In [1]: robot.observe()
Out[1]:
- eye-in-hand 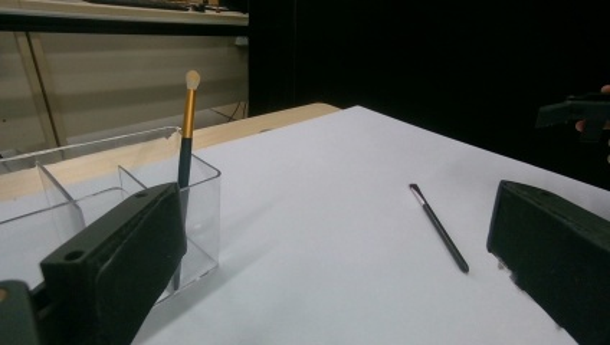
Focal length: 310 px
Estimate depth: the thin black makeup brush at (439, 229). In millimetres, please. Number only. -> 331
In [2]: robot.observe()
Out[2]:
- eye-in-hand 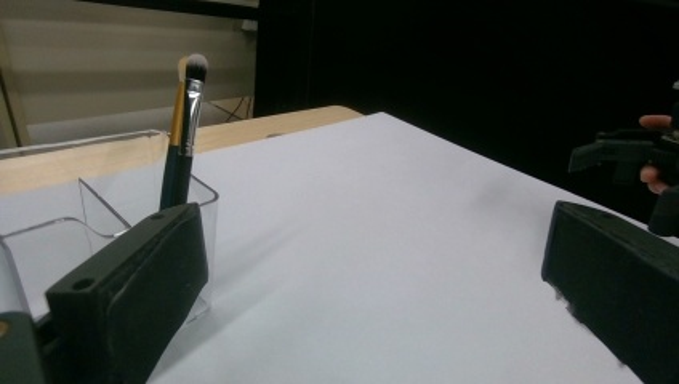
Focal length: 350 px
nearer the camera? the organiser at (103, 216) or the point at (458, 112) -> organiser at (103, 216)
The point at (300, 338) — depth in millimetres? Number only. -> 219
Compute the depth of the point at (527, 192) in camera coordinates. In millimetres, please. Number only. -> 505
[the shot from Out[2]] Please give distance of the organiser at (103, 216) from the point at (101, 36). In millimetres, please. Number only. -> 1421
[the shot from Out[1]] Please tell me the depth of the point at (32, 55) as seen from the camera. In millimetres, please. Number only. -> 1085
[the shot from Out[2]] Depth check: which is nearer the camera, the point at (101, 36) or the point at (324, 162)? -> point at (324, 162)
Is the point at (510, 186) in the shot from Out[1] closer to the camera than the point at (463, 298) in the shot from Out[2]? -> yes
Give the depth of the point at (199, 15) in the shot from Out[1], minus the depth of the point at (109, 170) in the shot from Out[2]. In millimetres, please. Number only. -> 1298
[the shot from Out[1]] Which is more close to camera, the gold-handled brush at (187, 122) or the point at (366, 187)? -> gold-handled brush at (187, 122)
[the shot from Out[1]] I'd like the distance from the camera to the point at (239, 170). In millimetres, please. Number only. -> 389
